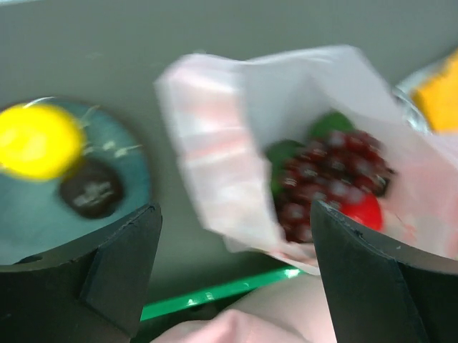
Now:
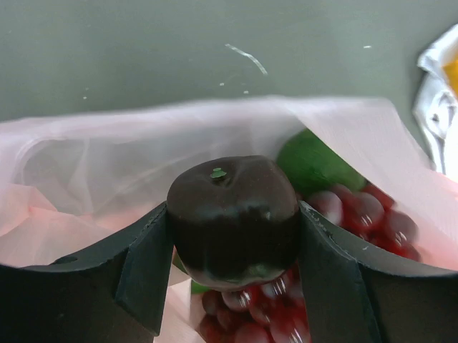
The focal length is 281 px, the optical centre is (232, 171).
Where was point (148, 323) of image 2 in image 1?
on the gripper
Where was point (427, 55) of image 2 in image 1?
[399, 89]
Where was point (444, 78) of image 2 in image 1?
[410, 100]
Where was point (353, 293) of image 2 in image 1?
on the gripper
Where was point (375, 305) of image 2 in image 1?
on the gripper
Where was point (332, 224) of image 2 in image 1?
on the gripper
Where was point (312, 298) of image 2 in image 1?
on the gripper
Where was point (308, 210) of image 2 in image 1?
on the gripper
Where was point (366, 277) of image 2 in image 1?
on the gripper
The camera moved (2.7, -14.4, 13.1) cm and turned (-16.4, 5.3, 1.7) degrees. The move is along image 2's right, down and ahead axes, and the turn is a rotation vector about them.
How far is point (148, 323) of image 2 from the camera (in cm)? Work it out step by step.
Same point in image 1: it moves with the camera, so can't triangulate
Depth ≈ 10.1 cm
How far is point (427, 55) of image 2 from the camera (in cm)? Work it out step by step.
Same point in image 1: (399, 89)
Lens distortion: small
Corrected for the turn = (399, 89) rotated by (16.4, -5.3, -1.7) degrees = (381, -7)
Shift in y = -7 - 55 = -62 px
Pixels from centre = -7 - 171 = -178 px
Depth = (focal length · move down - pixels from centre · move ahead) / shift = (281 · (-14.4) - (-178) · 13.1) / (-62) = (-4046.4 - (-2331.8)) / (-62) = -1714.6 / (-62) = 27.7 cm
